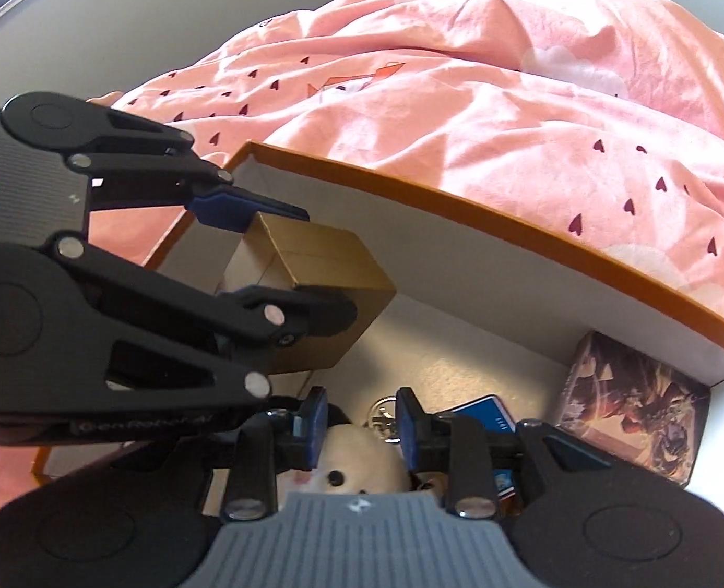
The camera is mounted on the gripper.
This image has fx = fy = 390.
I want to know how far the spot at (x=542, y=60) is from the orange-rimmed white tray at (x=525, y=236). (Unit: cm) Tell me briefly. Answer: 37.2 centimeters or so.
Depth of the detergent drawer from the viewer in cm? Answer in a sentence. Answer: I can't find the detergent drawer in this picture.
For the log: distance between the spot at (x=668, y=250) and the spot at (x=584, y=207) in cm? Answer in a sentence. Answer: I'd say 6.9 centimeters.
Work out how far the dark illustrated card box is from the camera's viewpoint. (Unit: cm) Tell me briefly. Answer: Roughly 15.5 centimeters.
